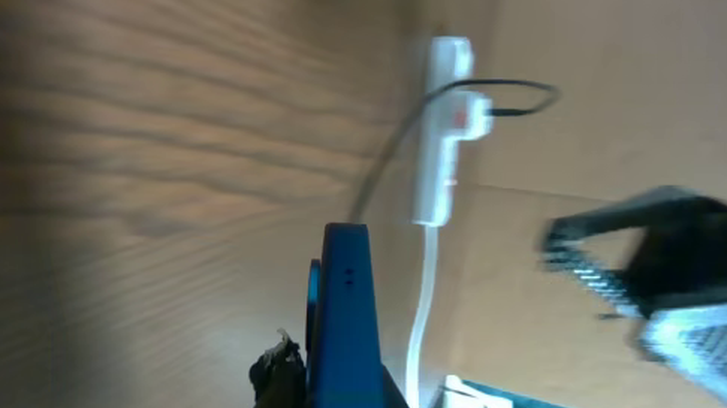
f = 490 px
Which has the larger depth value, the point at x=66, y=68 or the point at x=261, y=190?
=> point at x=261, y=190
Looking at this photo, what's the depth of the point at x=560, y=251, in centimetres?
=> 22.1
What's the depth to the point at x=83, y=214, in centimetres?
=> 15.2
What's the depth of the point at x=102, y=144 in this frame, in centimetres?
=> 15.5
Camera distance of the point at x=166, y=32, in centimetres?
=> 17.7
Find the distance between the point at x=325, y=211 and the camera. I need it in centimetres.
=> 32.7
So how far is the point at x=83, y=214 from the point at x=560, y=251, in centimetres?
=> 19.2
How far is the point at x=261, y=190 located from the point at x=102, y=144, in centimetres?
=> 10.1
